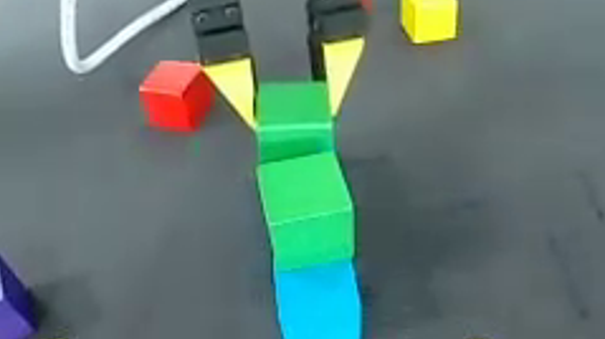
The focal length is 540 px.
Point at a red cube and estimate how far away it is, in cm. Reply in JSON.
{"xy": [178, 92], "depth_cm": 29.4}
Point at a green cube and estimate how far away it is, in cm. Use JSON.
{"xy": [307, 201], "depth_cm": 18.5}
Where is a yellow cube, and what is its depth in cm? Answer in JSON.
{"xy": [426, 3], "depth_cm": 33.4}
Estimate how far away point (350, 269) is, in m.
0.196
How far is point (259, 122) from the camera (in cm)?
21.8
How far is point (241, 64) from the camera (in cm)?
21.7
